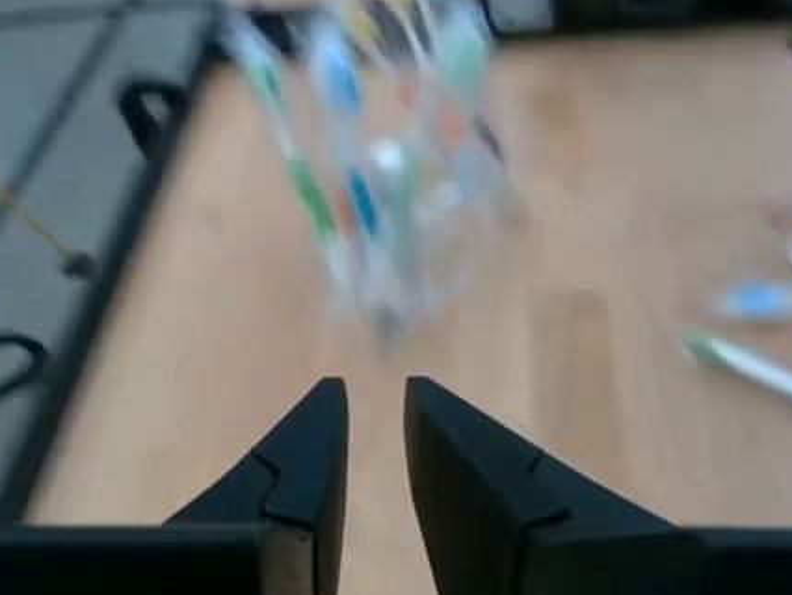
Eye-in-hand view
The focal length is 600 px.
How far must the jaws travel forward to reach the level of the green toothbrush at (712, 350) in mm? Answer: 220 millimetres ahead.
Do we move right or left to line up with the green toothbrush at (712, 350)? Answer: right
